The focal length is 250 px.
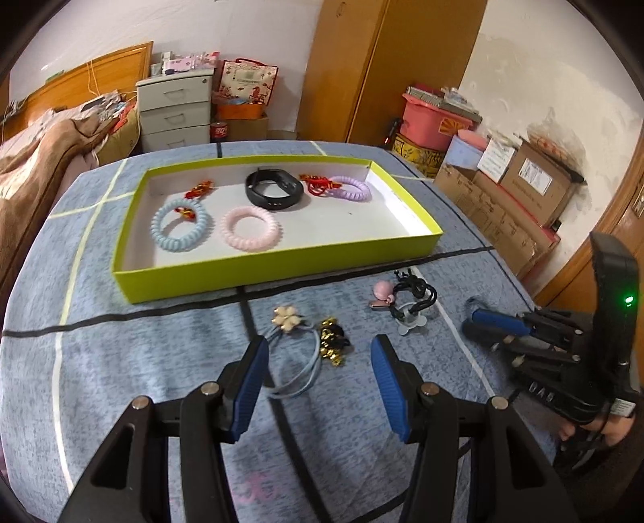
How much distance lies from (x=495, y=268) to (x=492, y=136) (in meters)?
0.77

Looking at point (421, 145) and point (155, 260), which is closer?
point (155, 260)

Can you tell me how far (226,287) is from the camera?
0.538 ft

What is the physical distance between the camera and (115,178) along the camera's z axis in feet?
0.76

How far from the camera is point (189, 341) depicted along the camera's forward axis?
136mm

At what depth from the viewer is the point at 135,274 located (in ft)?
0.40

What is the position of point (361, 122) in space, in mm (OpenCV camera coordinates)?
(192, -691, 944)

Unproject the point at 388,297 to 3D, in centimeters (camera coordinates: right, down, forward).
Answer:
(5.4, 1.6, 18.4)

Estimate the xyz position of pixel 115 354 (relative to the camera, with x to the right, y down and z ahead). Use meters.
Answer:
(-0.131, 0.050, 0.114)

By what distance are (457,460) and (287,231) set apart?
8.03 inches

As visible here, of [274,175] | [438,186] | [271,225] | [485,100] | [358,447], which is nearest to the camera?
[358,447]

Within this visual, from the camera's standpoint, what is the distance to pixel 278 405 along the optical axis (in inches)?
4.89

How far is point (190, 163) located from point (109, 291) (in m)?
0.15

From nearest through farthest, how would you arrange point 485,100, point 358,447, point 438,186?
point 358,447
point 438,186
point 485,100

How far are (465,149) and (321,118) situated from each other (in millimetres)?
791

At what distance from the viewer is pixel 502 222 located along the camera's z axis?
53.2 centimetres

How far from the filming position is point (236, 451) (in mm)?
101

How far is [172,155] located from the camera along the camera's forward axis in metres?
0.28

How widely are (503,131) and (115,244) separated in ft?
4.29

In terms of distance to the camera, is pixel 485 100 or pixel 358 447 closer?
pixel 358 447

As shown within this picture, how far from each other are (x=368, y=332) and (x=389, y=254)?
2.90 inches

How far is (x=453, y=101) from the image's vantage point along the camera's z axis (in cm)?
75.8

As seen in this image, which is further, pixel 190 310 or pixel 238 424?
pixel 190 310
